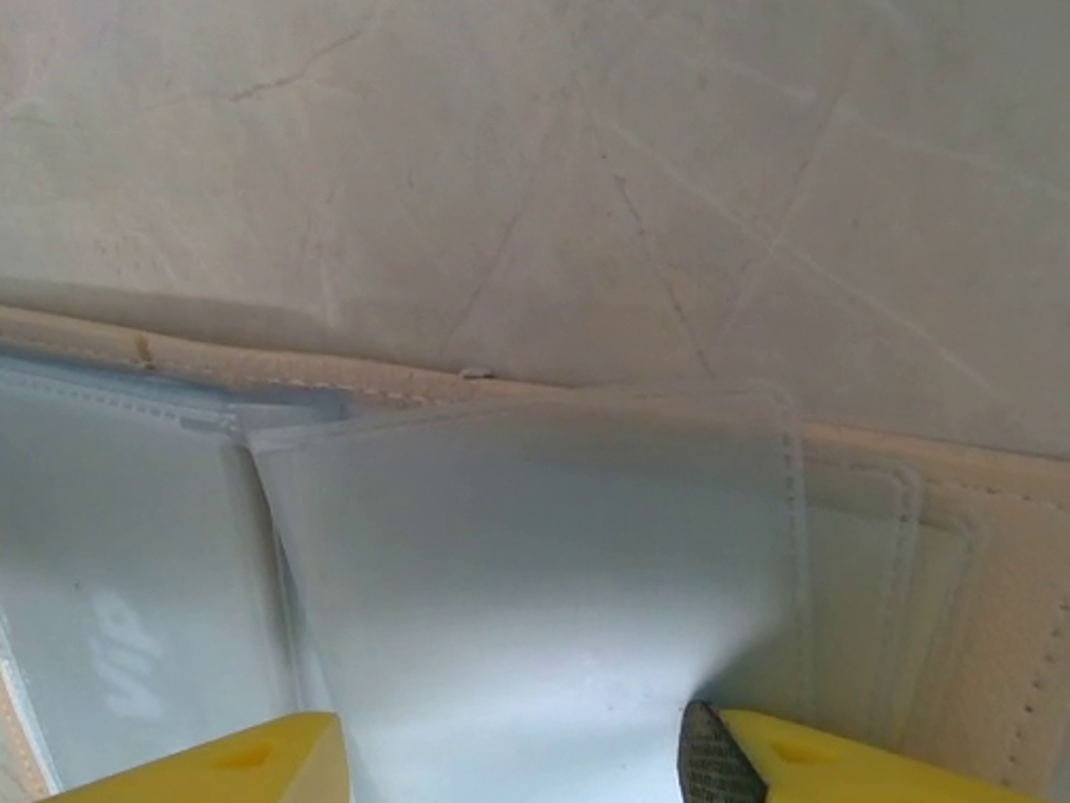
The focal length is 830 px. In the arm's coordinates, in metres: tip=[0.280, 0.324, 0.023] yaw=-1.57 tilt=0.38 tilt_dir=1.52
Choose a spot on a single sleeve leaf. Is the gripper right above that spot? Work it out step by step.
Single sleeve leaf: at (519, 565)
Going straight down, the gripper lands at: (544, 708)
Offset right in the image ≈ -0.003 m
Offset up in the image ≈ 0.020 m
Image right, in the arm's axes = (cos(yaw), sin(yaw)) = (cos(-1.57), sin(-1.57)) = (0.001, -1.000)
Image up, in the arm's axes = (-sin(yaw), cos(yaw)) = (1.000, 0.001)
Move = offset right × image right + offset up × image up = -0.003 × (0.001, -1.000) + 0.020 × (1.000, 0.001) = (0.020, 0.003) m
Target = tip + move = (0.280, 0.324) + (0.020, 0.003) = (0.300, 0.327) m
Length of the move = √(0.020² + 0.003²) = 0.02022 m
Lined up (within 0.02 m)? 0.02022 ≥ 0.02, so no
